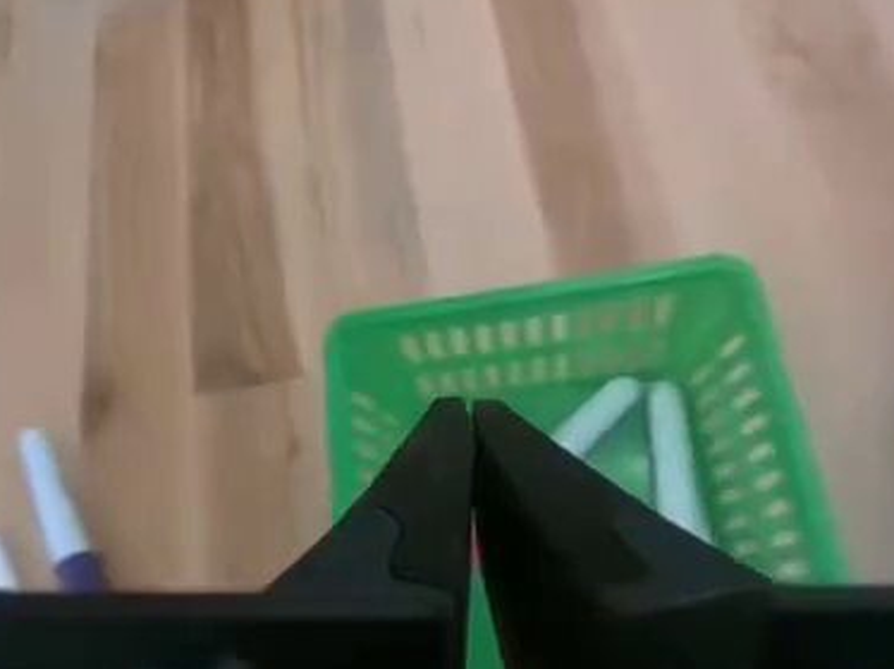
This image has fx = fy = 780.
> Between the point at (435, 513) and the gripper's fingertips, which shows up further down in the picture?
The point at (435, 513) is further down in the picture.
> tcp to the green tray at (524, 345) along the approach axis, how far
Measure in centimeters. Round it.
The along-axis distance from the fingertips to the green tray at (524, 345) works out to 11 cm.
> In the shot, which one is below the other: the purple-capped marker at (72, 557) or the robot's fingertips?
The purple-capped marker at (72, 557) appears below the robot's fingertips in the shot.
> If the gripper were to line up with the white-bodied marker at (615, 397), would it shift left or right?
Relative to the gripper, the white-bodied marker at (615, 397) is on the right.
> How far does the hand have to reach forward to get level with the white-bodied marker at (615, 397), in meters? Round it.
The forward offset of the white-bodied marker at (615, 397) from the gripper's fingertips along the approach axis is 0.11 m.
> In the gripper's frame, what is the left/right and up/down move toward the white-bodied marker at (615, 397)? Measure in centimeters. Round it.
The alignment correction needed for the white-bodied marker at (615, 397) in the tool frame is 6 cm right and 6 cm down.
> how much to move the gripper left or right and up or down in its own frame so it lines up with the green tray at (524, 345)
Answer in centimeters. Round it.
In the gripper's own frame, pointing the fingers straight at the green tray at (524, 345) calls for a shift of 3 cm right and 4 cm down.
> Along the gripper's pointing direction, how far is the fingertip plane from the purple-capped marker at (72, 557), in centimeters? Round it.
To be level with the purple-capped marker at (72, 557), the gripper must still advance 11 cm.
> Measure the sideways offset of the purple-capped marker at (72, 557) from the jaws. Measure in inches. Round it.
The arm's lateral step to align the jaws with the purple-capped marker at (72, 557) is 4 in left.
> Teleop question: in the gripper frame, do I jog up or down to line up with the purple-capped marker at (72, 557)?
To aim directly at the purple-capped marker at (72, 557), the end effector must shift, in its own frame, down.
